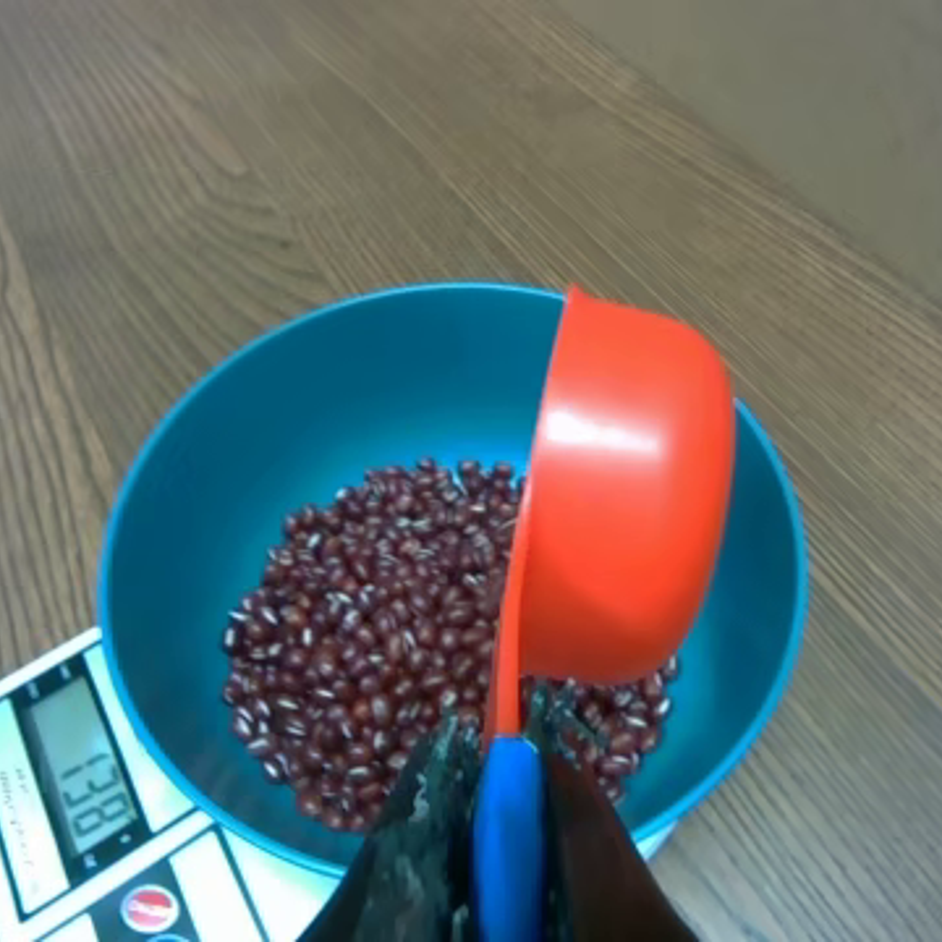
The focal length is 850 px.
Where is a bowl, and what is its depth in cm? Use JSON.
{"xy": [393, 378], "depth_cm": 27.1}
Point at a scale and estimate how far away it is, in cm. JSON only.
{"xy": [108, 864], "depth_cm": 23.5}
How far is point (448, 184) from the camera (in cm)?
46.7
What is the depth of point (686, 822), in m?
0.26
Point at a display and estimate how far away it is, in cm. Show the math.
Pixel: (87, 786)
Opposite edges: (45, 779), (113, 752)
Apparent size = √((113 - 45)² + (779 - 752)²) = 73 px
True size ≈ 2.1 cm
Distance = focal length · true size / apparent size = 850 · 2.1 / 73 = 24.5 cm
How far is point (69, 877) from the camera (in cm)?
23.4
